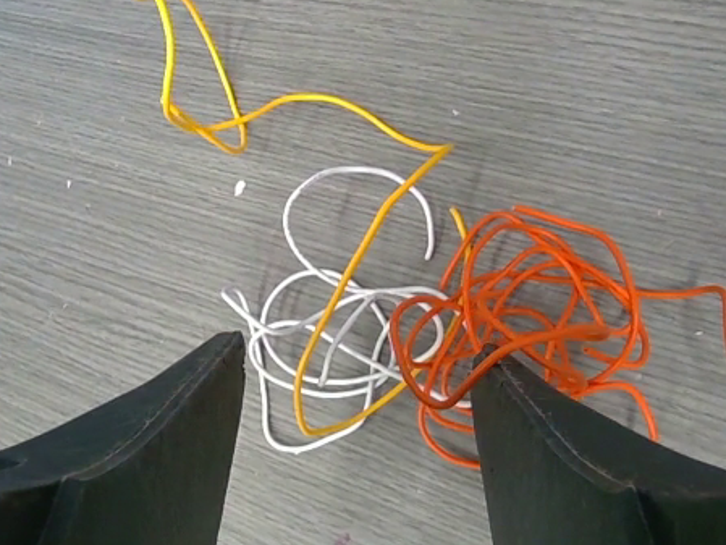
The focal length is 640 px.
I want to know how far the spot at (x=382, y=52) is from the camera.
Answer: I'd estimate 21.5 cm.
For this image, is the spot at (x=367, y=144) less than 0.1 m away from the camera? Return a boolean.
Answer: False
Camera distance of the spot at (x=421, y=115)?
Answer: I'd estimate 21.0 cm.
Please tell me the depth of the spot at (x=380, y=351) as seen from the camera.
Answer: Maybe 21.1 cm.
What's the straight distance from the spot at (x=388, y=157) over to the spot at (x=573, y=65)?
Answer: Around 6.4 cm.
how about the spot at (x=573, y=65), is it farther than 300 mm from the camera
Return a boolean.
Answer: False
